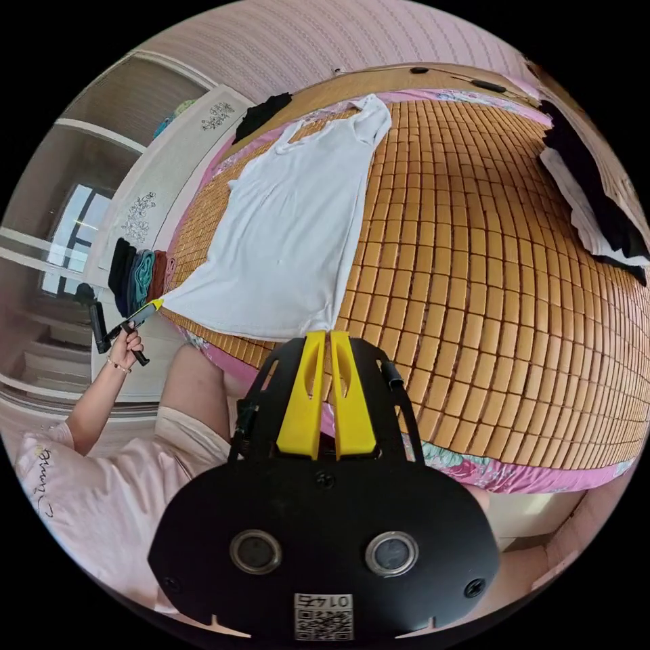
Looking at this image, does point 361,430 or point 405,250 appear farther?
point 405,250

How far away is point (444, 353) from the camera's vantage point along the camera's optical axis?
166 millimetres

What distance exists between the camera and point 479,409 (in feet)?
0.46

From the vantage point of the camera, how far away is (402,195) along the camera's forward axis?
20.7 cm

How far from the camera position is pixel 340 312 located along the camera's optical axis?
227 millimetres

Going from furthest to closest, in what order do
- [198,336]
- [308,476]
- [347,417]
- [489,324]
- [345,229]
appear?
[198,336] → [345,229] → [489,324] → [347,417] → [308,476]

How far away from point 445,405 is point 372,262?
6.99 inches

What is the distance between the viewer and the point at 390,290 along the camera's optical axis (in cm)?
20.2

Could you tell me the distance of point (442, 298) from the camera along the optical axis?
0.567 ft

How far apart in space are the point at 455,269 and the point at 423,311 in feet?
0.20

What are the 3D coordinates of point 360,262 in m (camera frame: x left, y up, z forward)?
(-0.043, 0.084, 0.222)

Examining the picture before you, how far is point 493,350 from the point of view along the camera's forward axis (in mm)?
141

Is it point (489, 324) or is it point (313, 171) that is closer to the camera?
point (489, 324)

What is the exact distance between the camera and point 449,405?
15.5cm

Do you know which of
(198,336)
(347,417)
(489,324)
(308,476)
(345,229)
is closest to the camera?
(308,476)

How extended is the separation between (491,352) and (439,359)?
0.06 m

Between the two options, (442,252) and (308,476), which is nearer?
(308,476)

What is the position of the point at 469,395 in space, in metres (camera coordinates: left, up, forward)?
(-0.140, -0.062, 0.147)

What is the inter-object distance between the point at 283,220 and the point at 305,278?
13.5cm

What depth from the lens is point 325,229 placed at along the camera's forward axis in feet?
0.81

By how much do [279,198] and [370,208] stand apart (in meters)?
0.20

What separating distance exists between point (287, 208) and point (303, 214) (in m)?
0.05

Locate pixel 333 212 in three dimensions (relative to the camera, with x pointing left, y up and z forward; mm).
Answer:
(-11, 171, 244)
